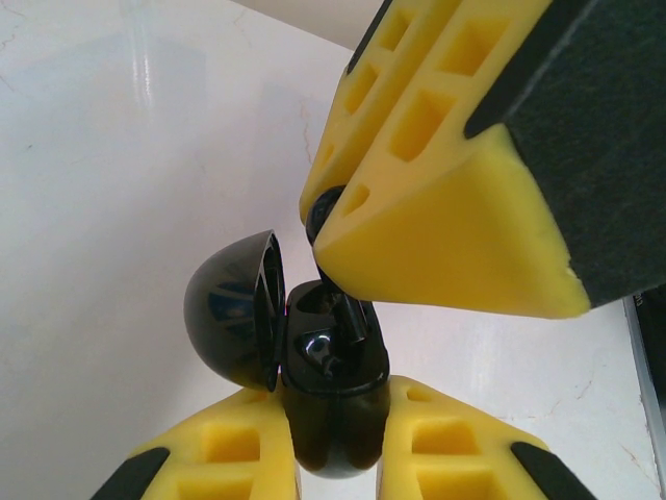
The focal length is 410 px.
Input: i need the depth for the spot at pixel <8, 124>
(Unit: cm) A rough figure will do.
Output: 30 cm.
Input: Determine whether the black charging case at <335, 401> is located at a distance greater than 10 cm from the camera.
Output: No.
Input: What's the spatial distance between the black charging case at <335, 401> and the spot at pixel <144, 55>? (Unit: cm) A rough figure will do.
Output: 45 cm.
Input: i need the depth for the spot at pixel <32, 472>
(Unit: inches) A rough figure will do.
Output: 7 in.
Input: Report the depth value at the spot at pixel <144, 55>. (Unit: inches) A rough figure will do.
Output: 16 in.
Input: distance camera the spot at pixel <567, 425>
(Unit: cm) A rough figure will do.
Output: 25 cm.
